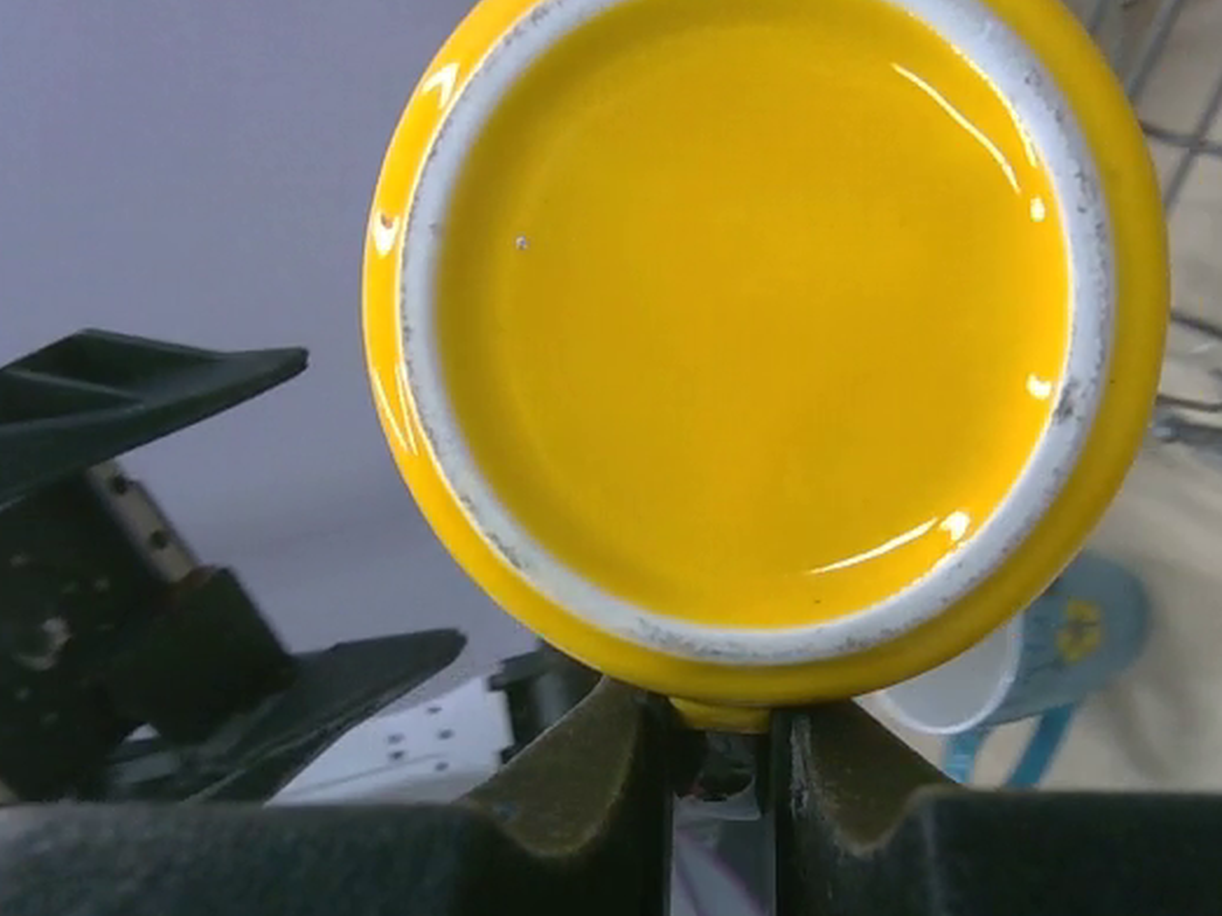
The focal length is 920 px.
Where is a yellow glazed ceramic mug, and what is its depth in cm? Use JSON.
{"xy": [767, 276], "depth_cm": 9.4}
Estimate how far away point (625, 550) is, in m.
0.097
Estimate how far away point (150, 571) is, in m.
0.280
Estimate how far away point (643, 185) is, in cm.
9.4
